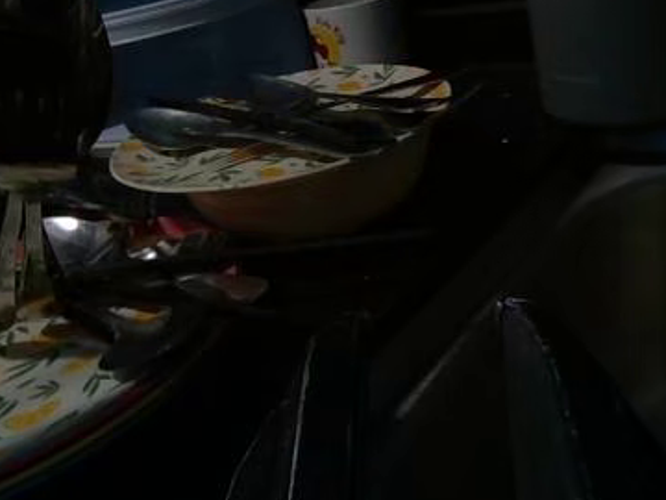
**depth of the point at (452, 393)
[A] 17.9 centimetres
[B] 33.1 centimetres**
[B] 33.1 centimetres

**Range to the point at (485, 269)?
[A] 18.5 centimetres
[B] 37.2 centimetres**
[B] 37.2 centimetres

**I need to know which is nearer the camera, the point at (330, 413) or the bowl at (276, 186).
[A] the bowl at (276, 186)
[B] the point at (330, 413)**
[B] the point at (330, 413)

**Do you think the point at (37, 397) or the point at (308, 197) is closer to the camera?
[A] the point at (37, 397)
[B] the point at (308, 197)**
[A] the point at (37, 397)

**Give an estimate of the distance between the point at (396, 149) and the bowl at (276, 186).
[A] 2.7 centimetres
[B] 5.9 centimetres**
[B] 5.9 centimetres

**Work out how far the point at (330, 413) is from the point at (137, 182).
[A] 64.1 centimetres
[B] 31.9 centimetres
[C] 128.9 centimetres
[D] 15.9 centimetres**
[B] 31.9 centimetres

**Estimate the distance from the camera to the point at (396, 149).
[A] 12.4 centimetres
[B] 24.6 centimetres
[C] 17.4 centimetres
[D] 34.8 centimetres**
[D] 34.8 centimetres

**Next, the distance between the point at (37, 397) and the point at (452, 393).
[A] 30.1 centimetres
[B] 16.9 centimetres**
[B] 16.9 centimetres

